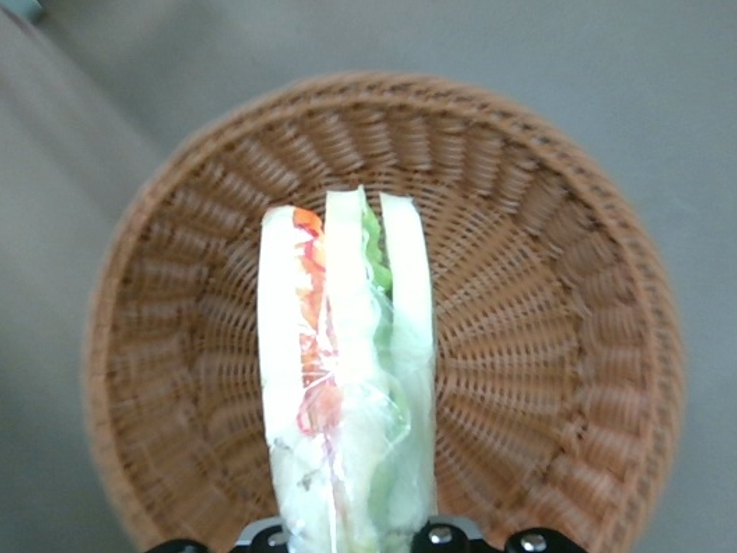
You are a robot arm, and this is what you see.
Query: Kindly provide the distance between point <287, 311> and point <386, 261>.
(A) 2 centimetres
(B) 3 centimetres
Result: (B)
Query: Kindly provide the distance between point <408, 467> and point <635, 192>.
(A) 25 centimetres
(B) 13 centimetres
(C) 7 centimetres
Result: (A)
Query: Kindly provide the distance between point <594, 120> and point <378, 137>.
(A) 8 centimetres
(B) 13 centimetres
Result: (B)
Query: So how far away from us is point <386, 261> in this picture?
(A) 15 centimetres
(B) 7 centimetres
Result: (A)
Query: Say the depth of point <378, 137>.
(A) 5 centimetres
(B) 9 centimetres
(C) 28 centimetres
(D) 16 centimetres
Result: (C)
